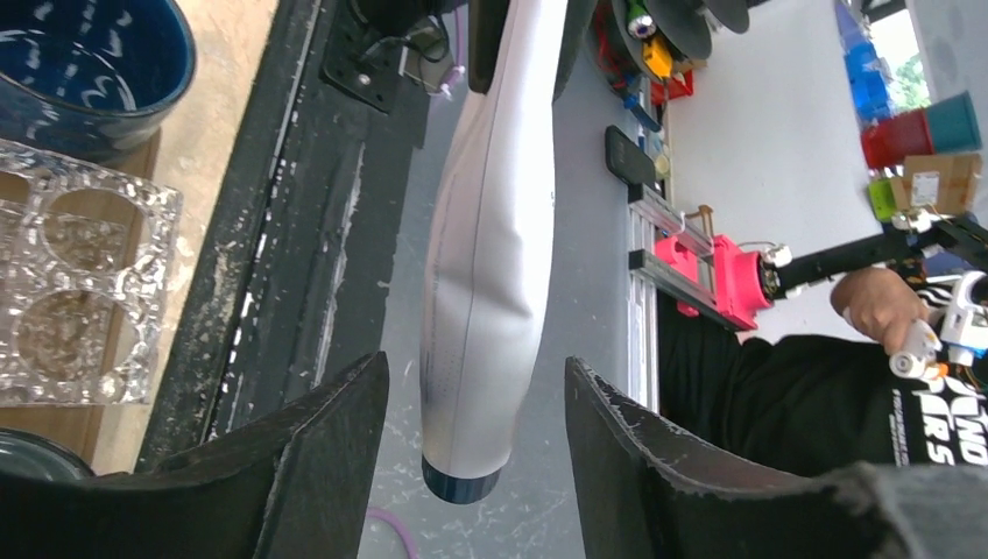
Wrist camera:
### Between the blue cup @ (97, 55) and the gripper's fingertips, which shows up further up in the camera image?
the blue cup @ (97, 55)

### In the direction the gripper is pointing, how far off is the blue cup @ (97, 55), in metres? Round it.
about 0.19 m

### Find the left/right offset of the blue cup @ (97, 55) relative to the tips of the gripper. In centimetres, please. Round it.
left 22 cm

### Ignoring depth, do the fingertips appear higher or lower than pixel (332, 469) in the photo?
higher

